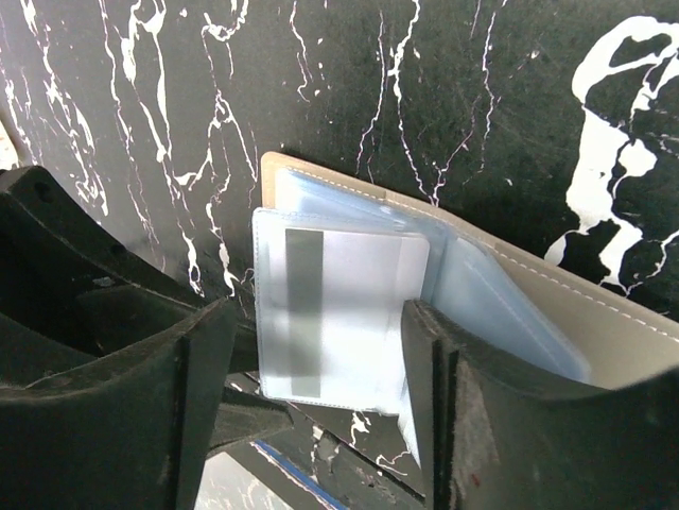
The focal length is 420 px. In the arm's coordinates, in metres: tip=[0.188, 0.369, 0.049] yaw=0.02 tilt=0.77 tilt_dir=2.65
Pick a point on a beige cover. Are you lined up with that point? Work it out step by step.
Beige cover: at (628, 342)
Where the gripper would land, going straight down: (317, 306)
Error right in the image ≈ 0.089 m
Error up in the image ≈ 0.014 m (measured in the arm's xy plane; from this camera angle, the point appears below the landing spot)
Image right, in the arm's axes = (cos(yaw), sin(yaw)) = (cos(0.02), sin(0.02)) = (1.000, 0.020)
Image up, in the arm's axes = (-sin(yaw), cos(yaw)) = (-0.020, 1.000)
Move = error right × image right + error up × image up = 0.089 × (1.000, 0.020) + 0.014 × (-0.020, 1.000) = (0.089, 0.016) m
Target = tip + move = (0.188, 0.369) + (0.089, 0.016) = (0.277, 0.385) m
Length of the move = √(0.089² + 0.016²) = 0.090 m
Lined up (within 0.02 m)? 0.090 ≥ 0.02, so no
